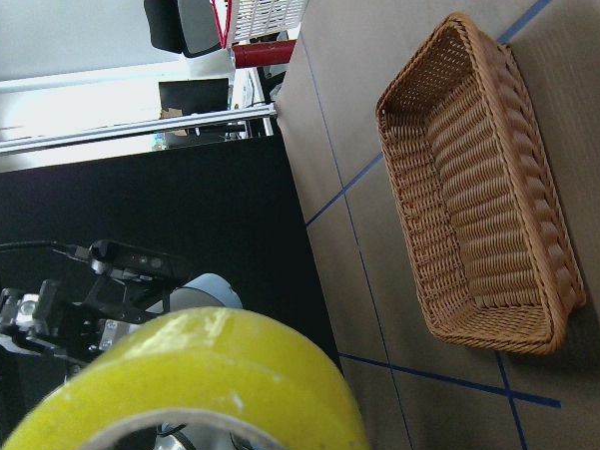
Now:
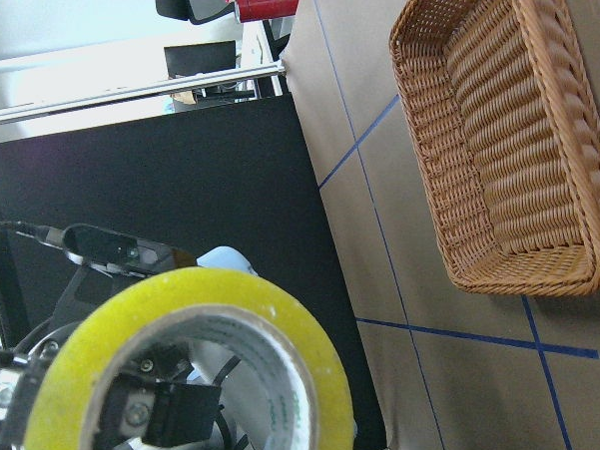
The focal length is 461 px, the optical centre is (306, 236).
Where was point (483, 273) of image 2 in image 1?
[458, 325]
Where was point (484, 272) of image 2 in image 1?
[459, 324]
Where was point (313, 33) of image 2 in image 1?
[305, 84]
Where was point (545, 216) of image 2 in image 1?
[513, 277]
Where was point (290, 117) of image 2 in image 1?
[280, 158]
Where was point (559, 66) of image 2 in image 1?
[522, 153]
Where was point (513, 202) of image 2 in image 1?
[485, 261]
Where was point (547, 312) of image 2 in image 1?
[516, 363]
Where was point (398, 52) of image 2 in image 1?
[384, 120]
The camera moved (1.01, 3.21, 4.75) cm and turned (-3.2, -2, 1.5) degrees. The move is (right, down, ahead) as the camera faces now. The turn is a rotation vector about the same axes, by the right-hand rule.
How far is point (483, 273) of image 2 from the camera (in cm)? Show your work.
Same point in image 1: (458, 325)
Lens distortion: small
Corrected for the turn = (458, 325) rotated by (3.2, 2, -1.5) degrees = (477, 295)
Shift in y = 295 − 273 = 22 px
Pixels from centre = 295 − 236 = 59 px
Depth = (focal length × move down − pixels from centre × move ahead) ÷ shift = (461 × 3.21 − 59 × 4.75) ÷ 22 = (1479.81 − 280.25) ÷ 22 = 1199.56 ÷ 22 = 54.5 cm
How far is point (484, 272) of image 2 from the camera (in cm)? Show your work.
Same point in image 1: (459, 324)
Lens distortion: small
Corrected for the turn = (459, 324) rotated by (3.2, 2, -1.5) degrees = (478, 294)
Shift in y = 294 − 272 = 22 px
Pixels from centre = 294 − 236 = 58 px
Depth = (focal length × move down − pixels from centre × move ahead) ÷ shift = (461 × 3.21 − 58 × 4.75) ÷ 22 = (1479.81 − 275.5) ÷ 22 = 1204.31 ÷ 22 = 54.7 cm
